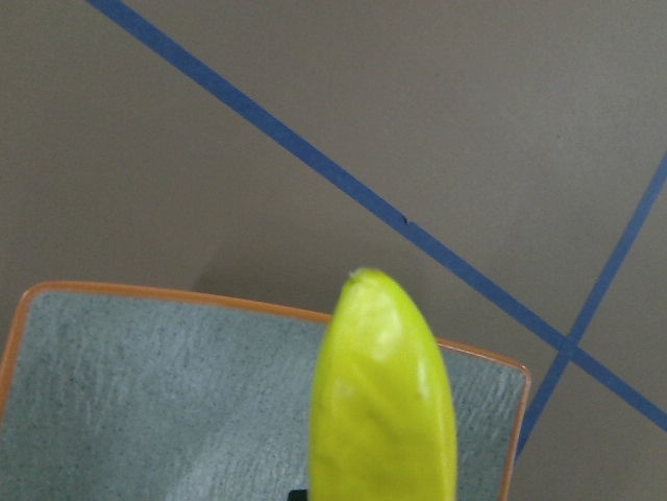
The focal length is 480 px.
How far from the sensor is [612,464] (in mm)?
318

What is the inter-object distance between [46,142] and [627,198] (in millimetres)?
340

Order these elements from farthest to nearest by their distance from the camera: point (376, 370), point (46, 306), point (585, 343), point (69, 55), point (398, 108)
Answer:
point (585, 343) → point (398, 108) → point (69, 55) → point (46, 306) → point (376, 370)

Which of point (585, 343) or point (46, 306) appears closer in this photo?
point (46, 306)

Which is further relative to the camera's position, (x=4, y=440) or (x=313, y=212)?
(x=313, y=212)

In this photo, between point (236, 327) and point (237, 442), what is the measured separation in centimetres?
5.0

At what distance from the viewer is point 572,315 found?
0.31 m

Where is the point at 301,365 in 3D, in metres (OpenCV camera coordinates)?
(-0.013, 0.047, 0.202)

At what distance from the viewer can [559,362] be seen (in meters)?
0.30

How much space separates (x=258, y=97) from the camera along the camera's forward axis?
0.25 meters

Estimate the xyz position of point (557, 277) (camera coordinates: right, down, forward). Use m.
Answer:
(0.140, 0.015, 0.303)

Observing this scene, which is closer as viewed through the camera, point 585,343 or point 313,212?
point 313,212

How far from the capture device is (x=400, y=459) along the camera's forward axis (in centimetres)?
13.1

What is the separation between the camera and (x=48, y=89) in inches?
8.86

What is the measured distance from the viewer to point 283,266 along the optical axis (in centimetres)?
25.6

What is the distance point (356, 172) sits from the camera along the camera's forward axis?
266 millimetres

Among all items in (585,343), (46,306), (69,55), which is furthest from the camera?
(585,343)

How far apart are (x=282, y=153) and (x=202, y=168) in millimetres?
42

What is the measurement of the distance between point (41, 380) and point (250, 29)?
188 millimetres

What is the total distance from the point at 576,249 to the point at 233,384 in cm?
23.0

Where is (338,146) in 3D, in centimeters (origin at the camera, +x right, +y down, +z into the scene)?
(0.3, -5.8, 26.3)

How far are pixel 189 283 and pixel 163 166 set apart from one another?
0.195 feet

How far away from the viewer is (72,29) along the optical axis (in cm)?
22.7
